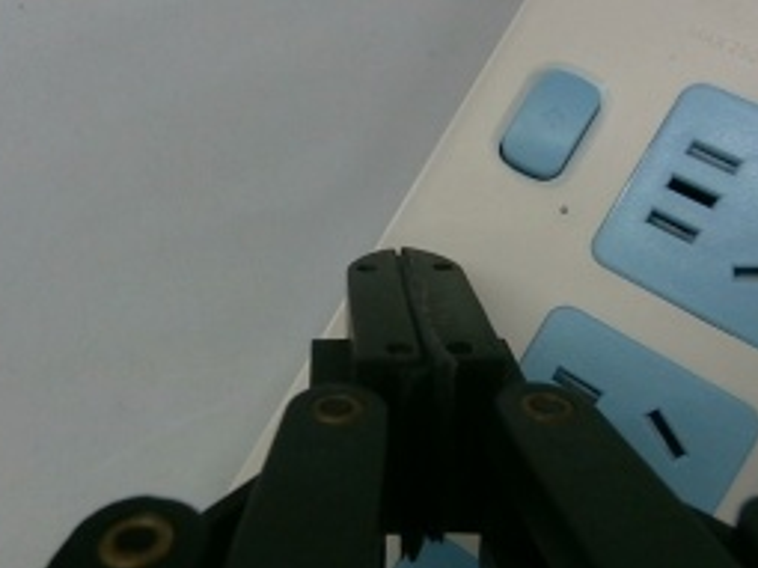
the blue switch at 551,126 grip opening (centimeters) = 1.1
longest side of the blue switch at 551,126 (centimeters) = 1.9
